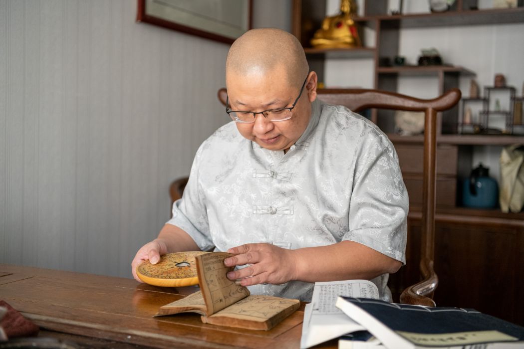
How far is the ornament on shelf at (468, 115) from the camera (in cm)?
313.1
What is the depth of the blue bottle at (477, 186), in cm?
293.2
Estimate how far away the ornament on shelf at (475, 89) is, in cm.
314.5
